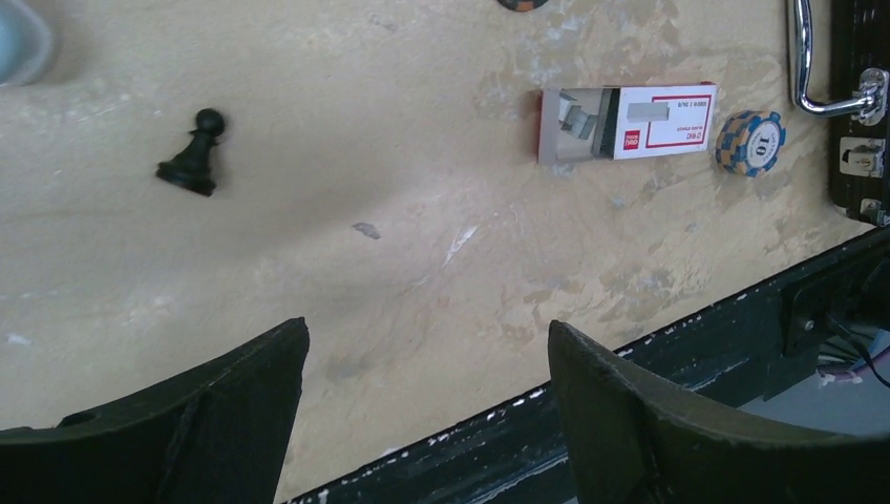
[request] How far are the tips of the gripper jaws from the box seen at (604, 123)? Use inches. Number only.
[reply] 6.2
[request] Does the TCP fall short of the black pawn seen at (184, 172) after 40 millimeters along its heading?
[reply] yes
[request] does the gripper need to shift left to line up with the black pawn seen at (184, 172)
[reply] yes
